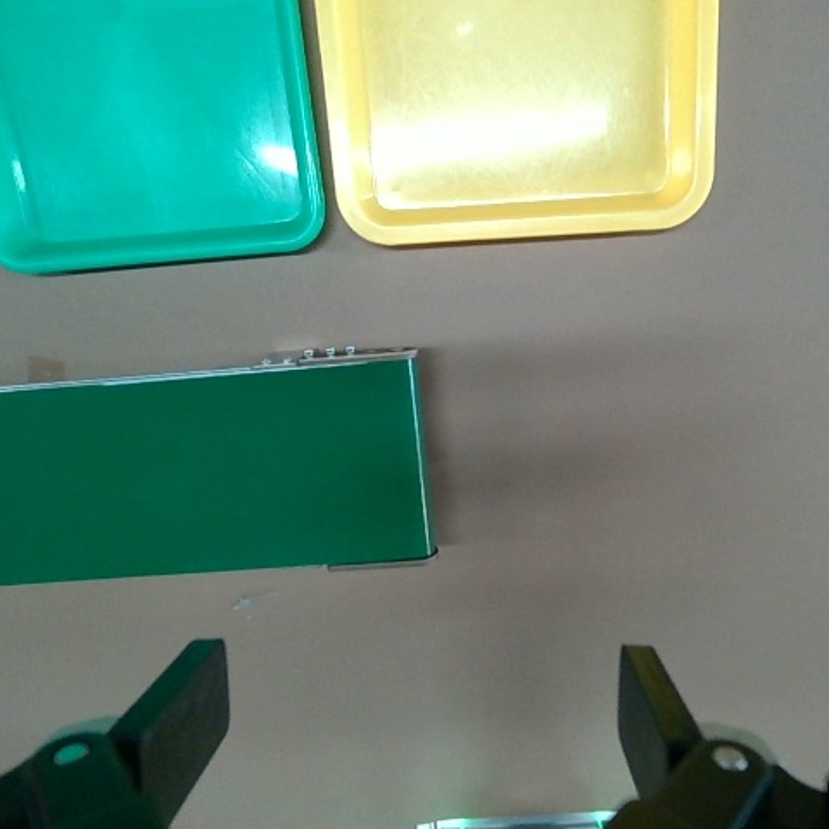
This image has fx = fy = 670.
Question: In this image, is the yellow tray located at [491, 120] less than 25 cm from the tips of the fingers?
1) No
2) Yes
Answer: 1

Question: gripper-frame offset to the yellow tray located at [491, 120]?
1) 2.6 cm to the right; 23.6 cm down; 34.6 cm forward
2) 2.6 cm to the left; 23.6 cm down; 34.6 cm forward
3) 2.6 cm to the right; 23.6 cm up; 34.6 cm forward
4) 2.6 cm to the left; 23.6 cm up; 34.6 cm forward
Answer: 3

